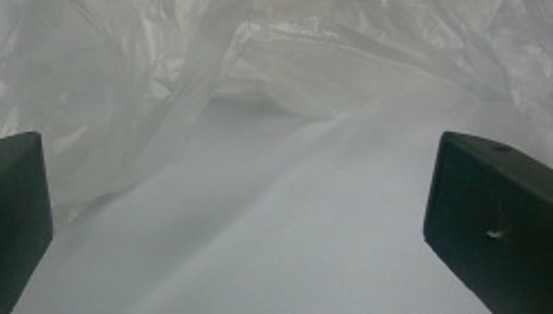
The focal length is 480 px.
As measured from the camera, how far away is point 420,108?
30.2 centimetres

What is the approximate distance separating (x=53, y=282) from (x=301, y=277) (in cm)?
10.4

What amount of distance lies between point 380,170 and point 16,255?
21.0 centimetres

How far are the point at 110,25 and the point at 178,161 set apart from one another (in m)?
0.093

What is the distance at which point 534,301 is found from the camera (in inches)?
3.22

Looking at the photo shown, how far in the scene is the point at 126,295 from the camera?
0.181 m

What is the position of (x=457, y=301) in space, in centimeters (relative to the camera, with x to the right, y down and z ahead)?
(8.2, 6.7, 23.1)

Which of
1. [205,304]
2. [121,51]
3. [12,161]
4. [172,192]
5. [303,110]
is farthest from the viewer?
[303,110]

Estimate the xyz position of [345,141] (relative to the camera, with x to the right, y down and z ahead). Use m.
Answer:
(0.036, -0.008, 0.267)

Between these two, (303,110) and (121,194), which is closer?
(121,194)

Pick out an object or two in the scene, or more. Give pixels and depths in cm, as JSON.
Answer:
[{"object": "bag", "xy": [314, 42], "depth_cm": 20.3}]

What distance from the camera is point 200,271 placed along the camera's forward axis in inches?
7.76

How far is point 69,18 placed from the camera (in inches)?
5.58

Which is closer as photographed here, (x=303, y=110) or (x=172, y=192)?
(x=172, y=192)

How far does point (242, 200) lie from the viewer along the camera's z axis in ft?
0.734

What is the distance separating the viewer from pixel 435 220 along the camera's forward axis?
4.13 inches

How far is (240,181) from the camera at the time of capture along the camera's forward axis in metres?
0.229

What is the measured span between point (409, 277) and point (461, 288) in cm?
2.7
